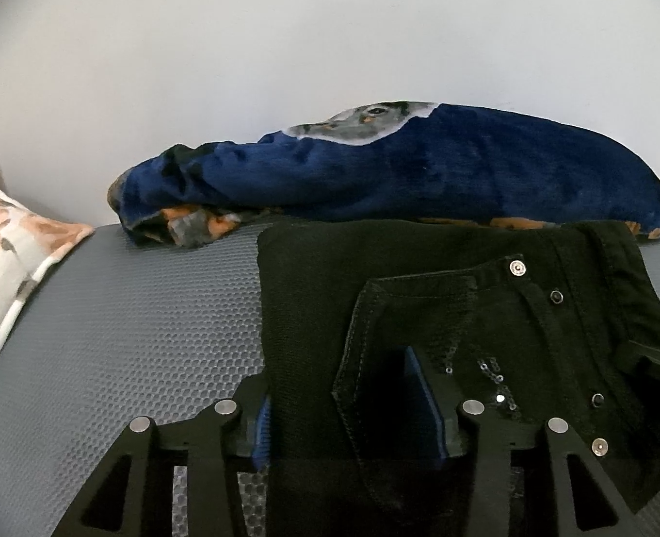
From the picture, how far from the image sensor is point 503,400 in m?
0.107

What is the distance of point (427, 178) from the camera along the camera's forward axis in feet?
0.705

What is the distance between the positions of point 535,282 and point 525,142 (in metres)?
0.151

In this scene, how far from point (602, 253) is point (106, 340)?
1.133 ft

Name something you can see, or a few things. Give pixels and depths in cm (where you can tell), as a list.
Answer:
- rolled dark blue plush blanket (418, 171): 21.4 cm
- grey mesh mattress (127, 331)
- floral pillow (1, 254)

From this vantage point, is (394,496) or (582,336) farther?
(582,336)

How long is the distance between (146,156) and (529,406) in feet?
1.549

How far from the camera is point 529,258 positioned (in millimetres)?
146

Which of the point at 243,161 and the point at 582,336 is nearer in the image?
the point at 582,336

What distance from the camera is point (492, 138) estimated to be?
0.207 m

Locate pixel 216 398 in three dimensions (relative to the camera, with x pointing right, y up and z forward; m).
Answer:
(-0.064, -0.071, 0.145)

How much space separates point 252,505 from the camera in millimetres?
87

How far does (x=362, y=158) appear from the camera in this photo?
0.216 metres

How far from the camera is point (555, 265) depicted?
13.9 cm

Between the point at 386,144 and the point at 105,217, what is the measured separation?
0.403m

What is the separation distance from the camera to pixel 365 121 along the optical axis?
227 mm

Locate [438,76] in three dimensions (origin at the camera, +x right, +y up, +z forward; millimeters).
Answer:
(117, 212, 263)

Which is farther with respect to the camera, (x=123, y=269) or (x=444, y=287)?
(x=123, y=269)
